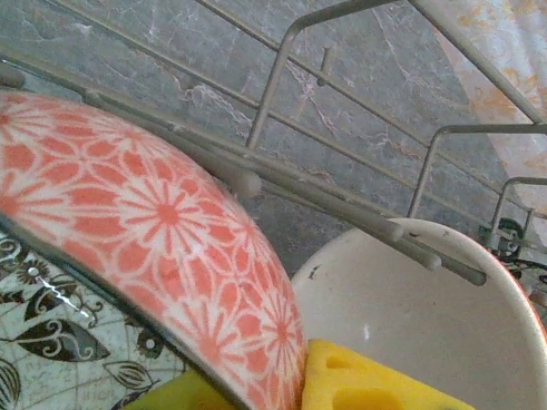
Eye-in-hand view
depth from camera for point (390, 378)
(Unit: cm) Roughly 7 cm from the viewpoint.
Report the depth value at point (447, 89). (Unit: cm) 30 cm or so.
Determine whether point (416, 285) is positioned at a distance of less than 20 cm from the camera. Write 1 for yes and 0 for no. 1
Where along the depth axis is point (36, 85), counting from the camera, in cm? The depth is 16 cm.
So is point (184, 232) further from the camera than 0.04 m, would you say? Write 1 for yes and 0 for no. 1
